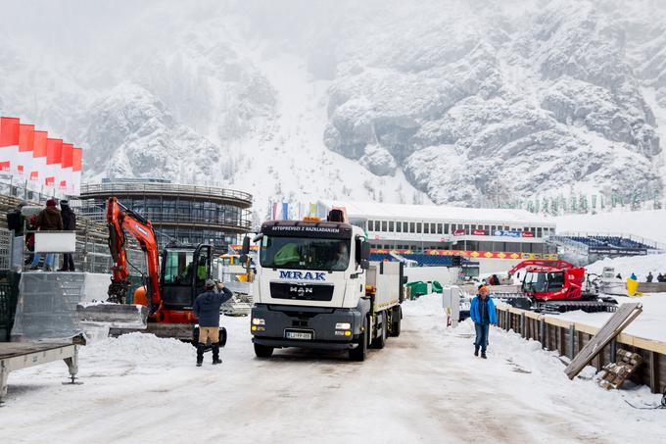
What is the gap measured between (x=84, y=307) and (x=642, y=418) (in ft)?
40.0

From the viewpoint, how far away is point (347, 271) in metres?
16.4

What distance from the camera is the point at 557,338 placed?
60.4 feet

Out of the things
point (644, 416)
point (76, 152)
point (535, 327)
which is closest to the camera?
point (644, 416)

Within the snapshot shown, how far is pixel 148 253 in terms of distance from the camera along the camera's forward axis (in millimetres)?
18859

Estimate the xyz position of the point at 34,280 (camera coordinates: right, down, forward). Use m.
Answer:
(-7.55, 1.49, 17.28)

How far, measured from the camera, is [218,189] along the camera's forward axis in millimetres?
76625

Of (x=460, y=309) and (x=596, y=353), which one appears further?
(x=460, y=309)

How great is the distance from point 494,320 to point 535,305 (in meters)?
17.2

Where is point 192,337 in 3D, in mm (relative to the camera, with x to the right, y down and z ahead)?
(-3781, 3109, 18359)

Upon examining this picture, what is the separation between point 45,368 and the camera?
14.0 meters

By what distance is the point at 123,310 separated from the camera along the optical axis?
16.2 metres

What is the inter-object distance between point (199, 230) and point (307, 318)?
201 ft

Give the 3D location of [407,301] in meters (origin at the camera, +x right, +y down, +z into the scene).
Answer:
(6.23, 6.59, 56.72)

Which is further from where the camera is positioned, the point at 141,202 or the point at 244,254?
the point at 141,202

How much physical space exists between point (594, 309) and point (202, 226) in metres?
49.7

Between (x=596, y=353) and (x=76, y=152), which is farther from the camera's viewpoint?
(x=76, y=152)

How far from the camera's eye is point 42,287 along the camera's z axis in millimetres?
17297

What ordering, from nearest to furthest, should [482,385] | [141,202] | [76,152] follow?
[482,385] → [76,152] → [141,202]

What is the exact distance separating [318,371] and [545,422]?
608 centimetres

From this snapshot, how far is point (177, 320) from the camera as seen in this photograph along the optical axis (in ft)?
65.4

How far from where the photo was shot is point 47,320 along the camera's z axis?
677 inches

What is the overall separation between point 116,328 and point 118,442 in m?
10.7
